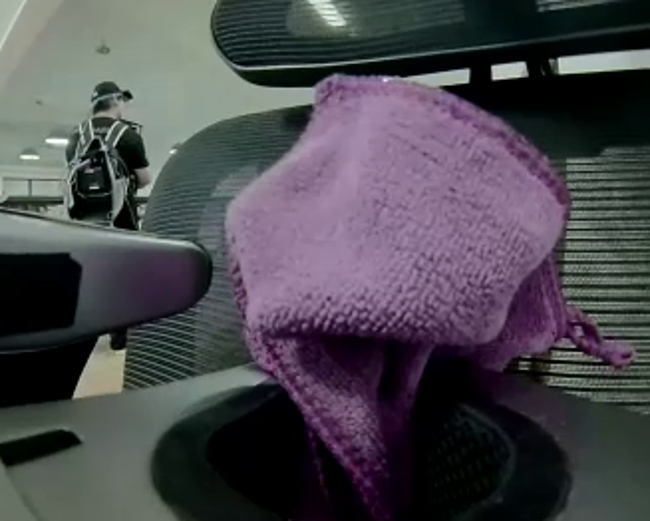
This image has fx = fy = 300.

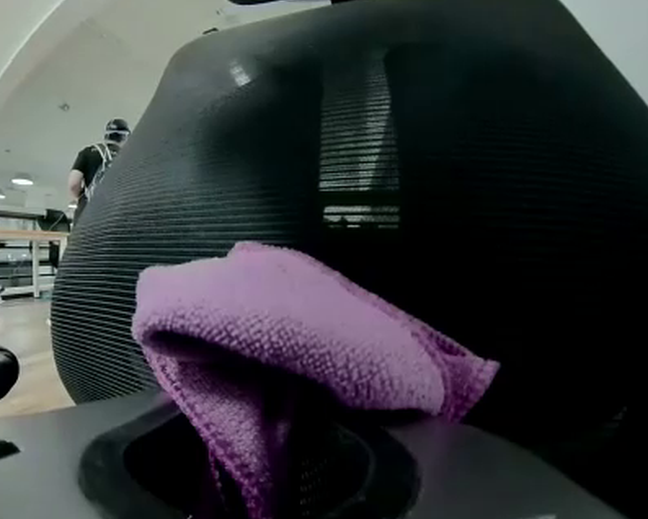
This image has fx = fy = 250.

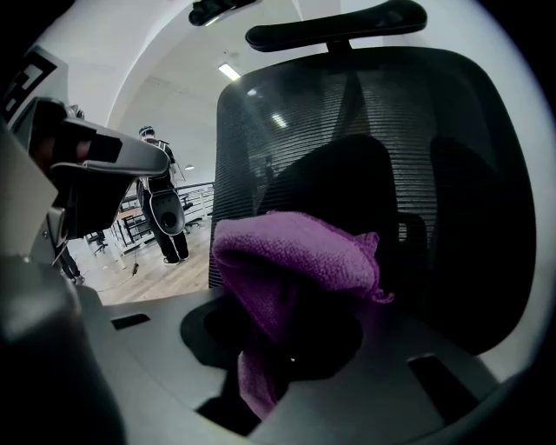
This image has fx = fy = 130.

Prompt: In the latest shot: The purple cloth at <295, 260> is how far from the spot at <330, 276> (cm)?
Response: 2.3

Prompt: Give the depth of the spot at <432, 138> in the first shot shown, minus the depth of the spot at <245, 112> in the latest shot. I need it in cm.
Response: -9.3

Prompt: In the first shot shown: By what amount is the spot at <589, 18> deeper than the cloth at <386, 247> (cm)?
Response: 2.5

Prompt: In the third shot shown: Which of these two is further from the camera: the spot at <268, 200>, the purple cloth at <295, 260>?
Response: spot at <268, 200>

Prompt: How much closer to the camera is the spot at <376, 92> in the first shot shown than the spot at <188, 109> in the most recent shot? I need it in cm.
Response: 256.5

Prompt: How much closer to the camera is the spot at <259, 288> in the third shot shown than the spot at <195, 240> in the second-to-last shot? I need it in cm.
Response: 4.9

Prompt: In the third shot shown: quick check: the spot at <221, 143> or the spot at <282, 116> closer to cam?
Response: spot at <282, 116>

